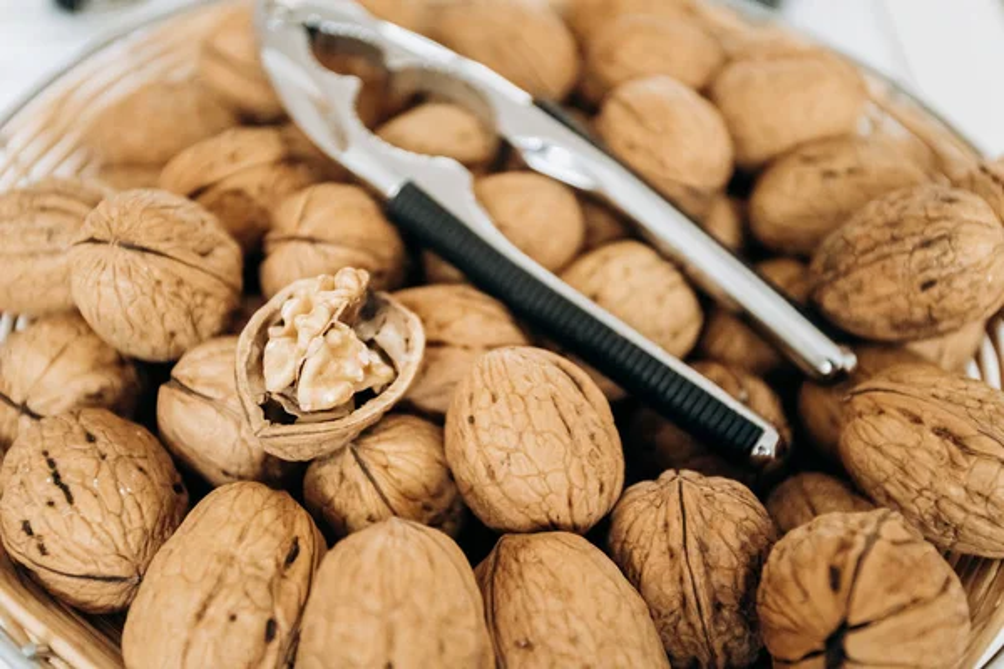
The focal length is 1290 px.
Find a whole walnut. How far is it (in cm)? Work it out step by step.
Position in the image: (532, 444)
Edge pixels: (479, 358), (588, 529)
Apparent size = sqrt((588 - 479)**2 + (529 - 358)**2) = 203 px
Real size ~ 3.7 cm
Depth = focal length * real size / apparent size = 1290 * 3.7 / 203 = 23.5 cm
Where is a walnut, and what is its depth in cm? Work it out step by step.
Position in the image: (325, 363)
Edge pixels: (253, 432), (392, 298)
Apparent size = sqrt((392 - 253)**2 + (432 - 298)**2) = 193 px
Real size ~ 3.6 cm
Depth = focal length * real size / apparent size = 1290 * 3.6 / 193 = 24.1 cm
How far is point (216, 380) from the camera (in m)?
0.248
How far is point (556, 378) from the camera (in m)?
0.240
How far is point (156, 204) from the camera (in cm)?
25.5
